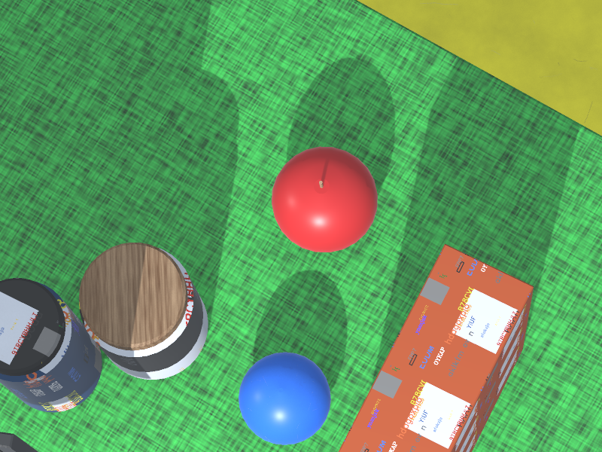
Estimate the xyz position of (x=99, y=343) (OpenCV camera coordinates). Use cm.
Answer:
(-14.1, 8.2, 141.2)

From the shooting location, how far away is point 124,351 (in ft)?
4.62

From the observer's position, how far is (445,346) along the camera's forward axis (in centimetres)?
127.8

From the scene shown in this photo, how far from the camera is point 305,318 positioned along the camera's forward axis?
4.931ft

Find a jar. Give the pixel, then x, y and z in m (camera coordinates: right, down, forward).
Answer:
(143, 310), at (-0.110, 0.059, 1.397)

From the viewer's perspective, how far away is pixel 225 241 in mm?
1523

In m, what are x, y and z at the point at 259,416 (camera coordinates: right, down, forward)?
(-0.029, 0.136, 1.429)

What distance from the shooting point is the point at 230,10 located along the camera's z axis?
5.151 ft

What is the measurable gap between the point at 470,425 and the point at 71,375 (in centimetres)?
29.2

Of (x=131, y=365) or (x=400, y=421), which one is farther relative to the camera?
(x=131, y=365)

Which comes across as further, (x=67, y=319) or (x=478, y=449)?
(x=478, y=449)

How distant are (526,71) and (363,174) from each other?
888 mm

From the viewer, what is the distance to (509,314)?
128.0 centimetres

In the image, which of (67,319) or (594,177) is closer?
(67,319)

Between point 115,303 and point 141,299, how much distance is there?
1.8 centimetres

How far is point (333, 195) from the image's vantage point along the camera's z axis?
1.45m

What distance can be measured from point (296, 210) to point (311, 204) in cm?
1.3

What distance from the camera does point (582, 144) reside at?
4.993 feet
